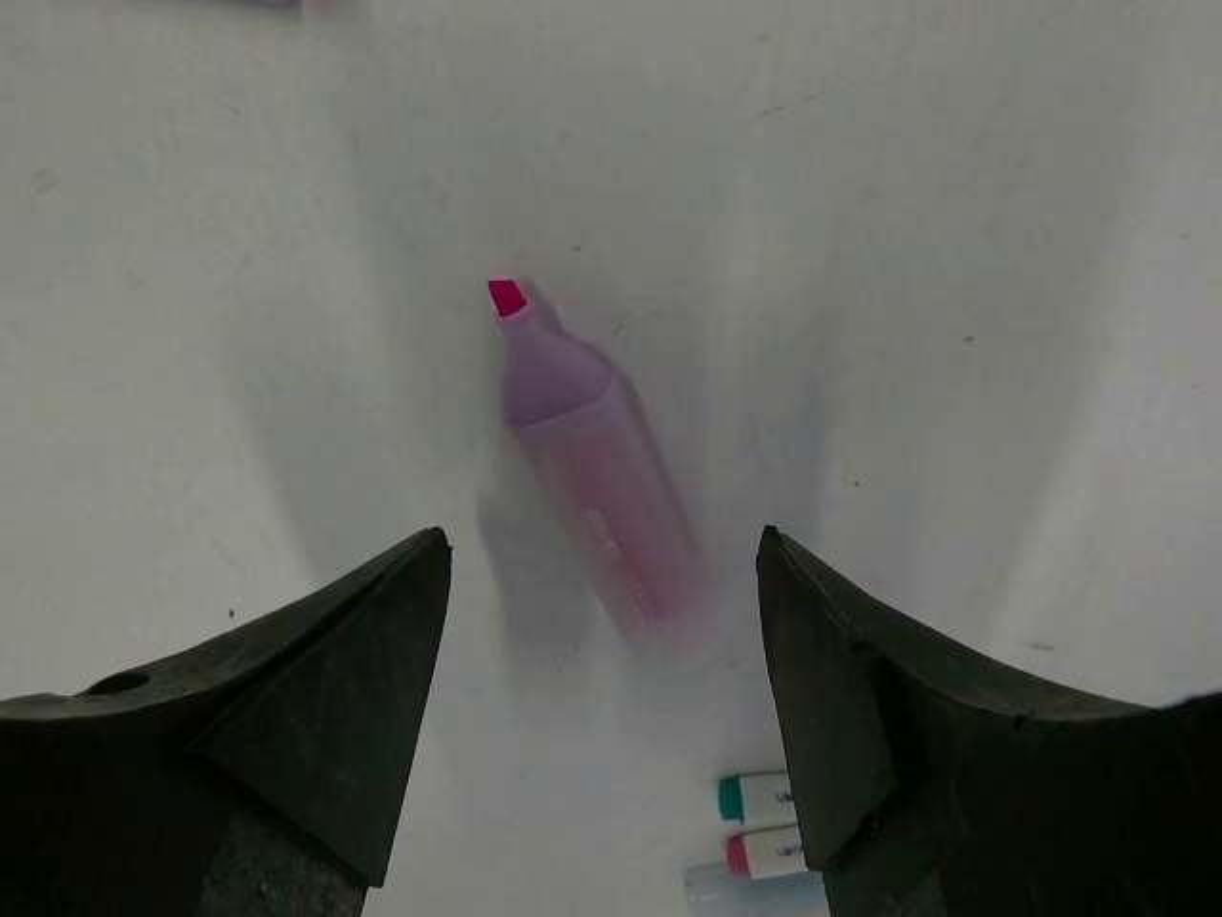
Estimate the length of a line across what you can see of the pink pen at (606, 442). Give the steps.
True span ≈ 2.6 cm
Opposite edges: (537, 479), (645, 422)
Apparent span = √((645 − 537)² + (479 − 422)²) = 122 px
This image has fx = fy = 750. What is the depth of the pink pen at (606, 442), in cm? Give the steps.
Distance = focal length × true span ÷ apparent span = 750 × 2.6 ÷ 122 = 16.0 cm
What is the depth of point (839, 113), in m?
0.124
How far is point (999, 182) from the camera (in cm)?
13.0
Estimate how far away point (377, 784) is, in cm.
10.8
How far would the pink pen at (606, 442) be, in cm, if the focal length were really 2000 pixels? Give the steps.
Distance = focal length × true span ÷ apparent span = 2000 × 2.6 ÷ 122 = 42.6 cm
